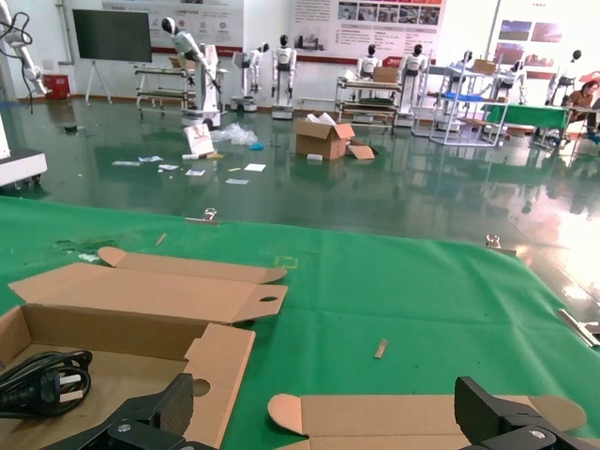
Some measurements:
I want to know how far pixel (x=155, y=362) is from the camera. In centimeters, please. 40.5
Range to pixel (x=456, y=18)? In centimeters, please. 503.6
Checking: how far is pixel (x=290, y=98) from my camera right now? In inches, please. 227.1
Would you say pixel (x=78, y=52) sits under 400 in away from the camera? Yes.
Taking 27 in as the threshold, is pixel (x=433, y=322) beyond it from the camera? No.
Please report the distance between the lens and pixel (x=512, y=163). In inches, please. 170.8
